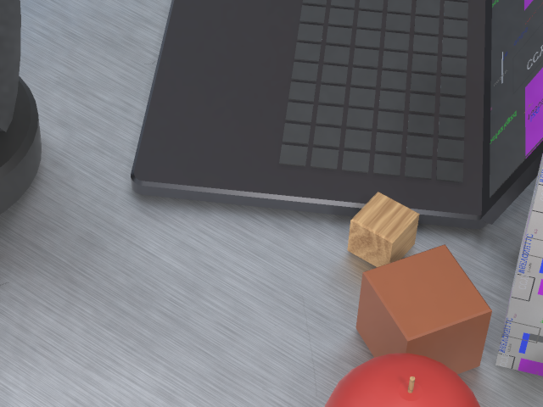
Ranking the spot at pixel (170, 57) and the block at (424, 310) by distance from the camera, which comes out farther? the spot at pixel (170, 57)
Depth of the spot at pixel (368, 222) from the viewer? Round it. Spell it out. eighty-seven centimetres
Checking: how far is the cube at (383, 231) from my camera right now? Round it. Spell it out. eighty-six centimetres
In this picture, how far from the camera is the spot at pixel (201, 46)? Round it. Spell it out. ninety-nine centimetres
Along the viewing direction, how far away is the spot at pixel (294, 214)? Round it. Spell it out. ninety-one centimetres
